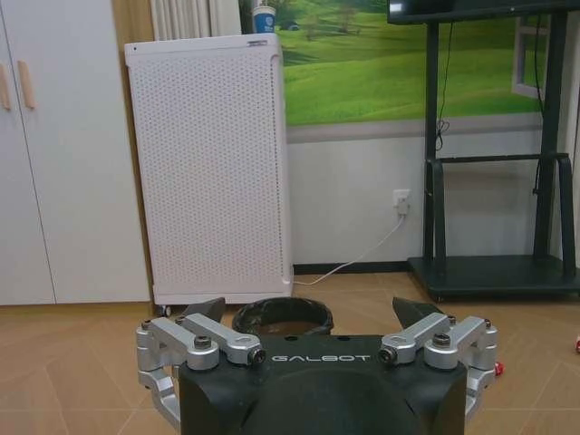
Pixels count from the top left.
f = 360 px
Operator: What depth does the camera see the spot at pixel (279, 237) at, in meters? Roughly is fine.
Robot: Approximately 1.37 m.
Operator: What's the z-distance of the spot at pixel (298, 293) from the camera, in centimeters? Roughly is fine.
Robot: It's 166 cm away.
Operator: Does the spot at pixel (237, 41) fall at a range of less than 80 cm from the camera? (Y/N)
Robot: N
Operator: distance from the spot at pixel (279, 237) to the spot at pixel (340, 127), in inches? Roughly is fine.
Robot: Around 28 in, point to point.
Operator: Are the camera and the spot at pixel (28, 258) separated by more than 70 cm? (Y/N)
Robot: Y
